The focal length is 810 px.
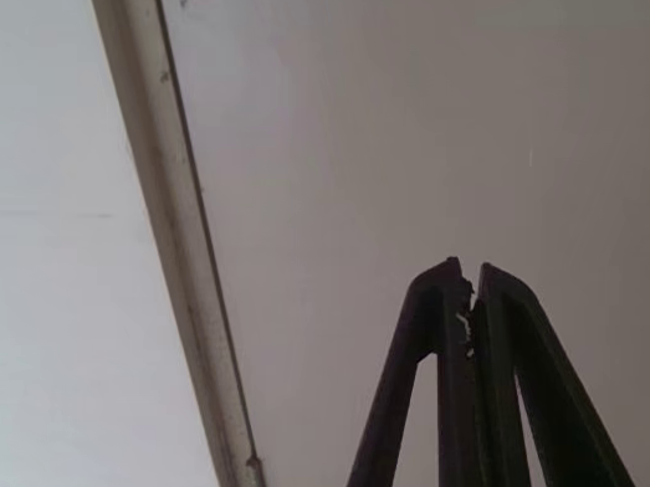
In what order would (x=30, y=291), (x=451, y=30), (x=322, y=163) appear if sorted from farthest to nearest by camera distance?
(x=30, y=291), (x=322, y=163), (x=451, y=30)

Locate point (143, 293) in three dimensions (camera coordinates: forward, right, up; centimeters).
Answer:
(70.0, -15.2, -4.4)

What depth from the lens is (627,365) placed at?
703mm

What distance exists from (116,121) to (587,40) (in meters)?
0.334

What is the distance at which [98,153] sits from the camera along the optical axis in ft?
2.053

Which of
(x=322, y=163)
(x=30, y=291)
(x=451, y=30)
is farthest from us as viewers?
(x=30, y=291)

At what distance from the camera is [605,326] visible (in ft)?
2.234

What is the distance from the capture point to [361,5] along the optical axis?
0.559m

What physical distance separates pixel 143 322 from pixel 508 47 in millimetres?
384

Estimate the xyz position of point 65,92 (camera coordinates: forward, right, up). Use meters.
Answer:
(0.600, -0.181, 0.104)

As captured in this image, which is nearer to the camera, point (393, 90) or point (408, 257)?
point (393, 90)

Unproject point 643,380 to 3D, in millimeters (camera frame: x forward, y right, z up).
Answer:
(710, 292, -125)

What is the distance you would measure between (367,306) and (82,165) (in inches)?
10.10

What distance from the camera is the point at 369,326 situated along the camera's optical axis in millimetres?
721

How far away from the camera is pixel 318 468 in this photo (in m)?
0.851

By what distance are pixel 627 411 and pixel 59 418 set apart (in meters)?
0.555

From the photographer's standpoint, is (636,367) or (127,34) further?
(636,367)

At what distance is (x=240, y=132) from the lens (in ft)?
2.062

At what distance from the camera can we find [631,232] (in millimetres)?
625

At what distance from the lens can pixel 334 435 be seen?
0.814 m

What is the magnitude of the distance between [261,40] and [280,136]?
0.242 feet

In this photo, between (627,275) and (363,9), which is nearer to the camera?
(363,9)

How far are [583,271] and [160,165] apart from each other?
1.146 feet
